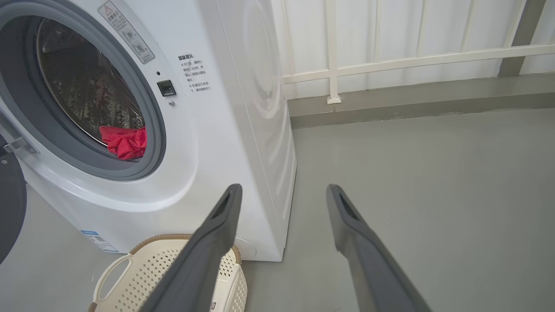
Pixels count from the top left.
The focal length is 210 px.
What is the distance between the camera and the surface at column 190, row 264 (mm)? 67 millimetres
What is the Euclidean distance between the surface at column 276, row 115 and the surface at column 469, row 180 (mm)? 645 millimetres
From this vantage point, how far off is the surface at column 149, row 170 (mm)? 426 millimetres
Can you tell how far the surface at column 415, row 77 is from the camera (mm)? 1158 millimetres
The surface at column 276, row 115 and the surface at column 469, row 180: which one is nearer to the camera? the surface at column 276, row 115
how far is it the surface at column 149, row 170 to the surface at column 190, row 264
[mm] 427 millimetres
